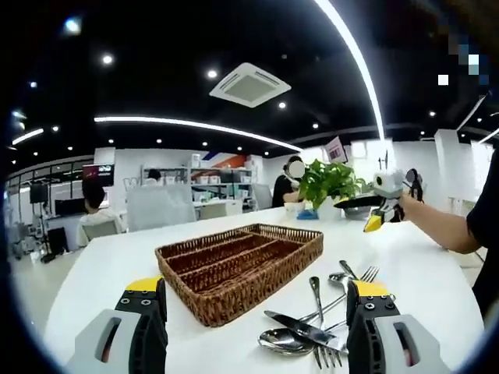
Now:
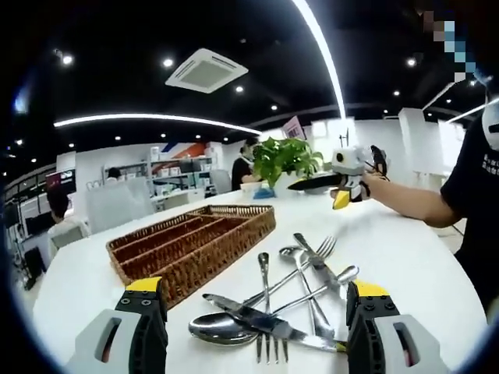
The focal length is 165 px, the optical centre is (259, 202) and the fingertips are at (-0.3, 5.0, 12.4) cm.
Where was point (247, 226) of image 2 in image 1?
[302, 251]
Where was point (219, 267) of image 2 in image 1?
[276, 287]
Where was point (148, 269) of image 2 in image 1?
[205, 283]
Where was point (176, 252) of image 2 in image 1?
[232, 269]
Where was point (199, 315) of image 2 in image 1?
[265, 329]
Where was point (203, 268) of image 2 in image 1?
[264, 287]
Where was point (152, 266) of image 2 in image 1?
[209, 280]
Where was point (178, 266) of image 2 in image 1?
[245, 284]
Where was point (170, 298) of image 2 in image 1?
[233, 312]
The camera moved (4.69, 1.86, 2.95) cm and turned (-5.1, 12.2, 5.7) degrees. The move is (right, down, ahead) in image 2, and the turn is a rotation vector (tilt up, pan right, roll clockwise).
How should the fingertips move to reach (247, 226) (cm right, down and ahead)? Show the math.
In image 1: (302, 251)
Lens distortion: too large to triangulate
Estimated depth ≈ 30.2 cm
Right of the camera = (x - centre x) · depth / focal length = (247 - 259) · 30.2 / 165 = -2.2 cm
Down from the camera = (y - centre y) · depth / focal length = (226 - 202) · 30.2 / 165 = 4.4 cm
From the fingertips = (right, down, depth) - fingertips = (-2.2, 4.4, 30.2) - (-0.3, 5.0, 12.4) = (-1.9, -0.6, 17.8) cm
Between the fingers? no
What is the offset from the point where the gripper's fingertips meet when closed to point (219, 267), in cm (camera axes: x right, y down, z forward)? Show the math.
In image 1: (276, 287)
Lens distortion: too large to triangulate
Estimated depth ≈ 23.3 cm
Right of the camera ≈ -6.0 cm
Down from the camera ≈ 10.0 cm
From the fingertips = (right, down, depth) - fingertips = (-6.0, 10.0, 23.3) - (-0.3, 5.0, 12.4) = (-5.7, 5.0, 10.9) cm
Between the fingers? no
